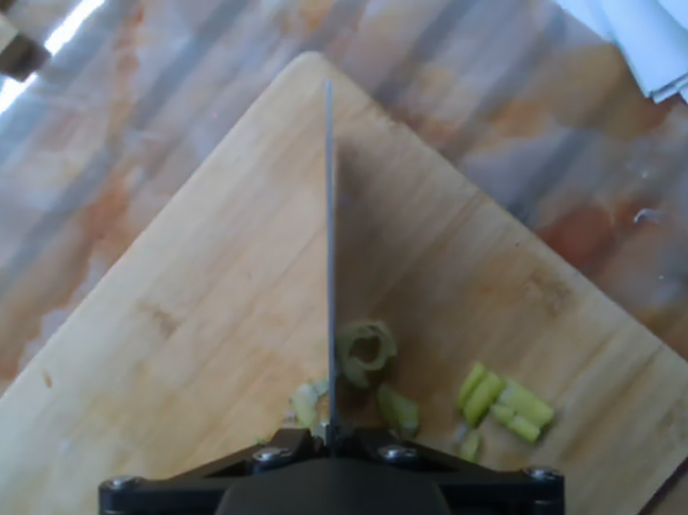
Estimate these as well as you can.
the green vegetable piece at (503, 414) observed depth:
0.269 m.
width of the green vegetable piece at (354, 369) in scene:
0.023 m.
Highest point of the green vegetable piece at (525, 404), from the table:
0.023 m.
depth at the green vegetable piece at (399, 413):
0.272 m.
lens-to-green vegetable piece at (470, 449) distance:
0.272 m.
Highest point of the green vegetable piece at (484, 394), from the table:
0.022 m.
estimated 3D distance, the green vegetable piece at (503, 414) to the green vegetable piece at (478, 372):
0.020 m.
